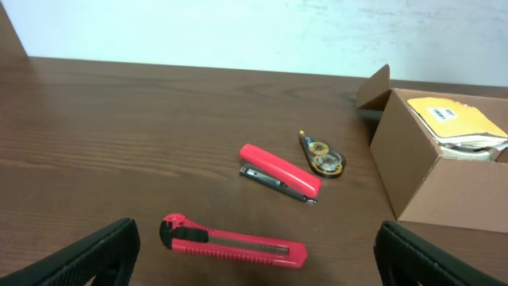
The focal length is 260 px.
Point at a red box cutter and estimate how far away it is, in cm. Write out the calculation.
Pixel: (187, 237)
Opposite edges: (159, 228), (302, 262)
Apparent size = sqrt((302 - 159)^2 + (262 - 228)^2) = 147 px
True size: about 14.1 cm
Distance = focal length * true size / apparent size = 260 * 14.1 / 147 = 24.9 cm
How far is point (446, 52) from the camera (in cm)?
55.8
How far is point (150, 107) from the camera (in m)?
0.449
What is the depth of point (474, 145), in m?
0.268
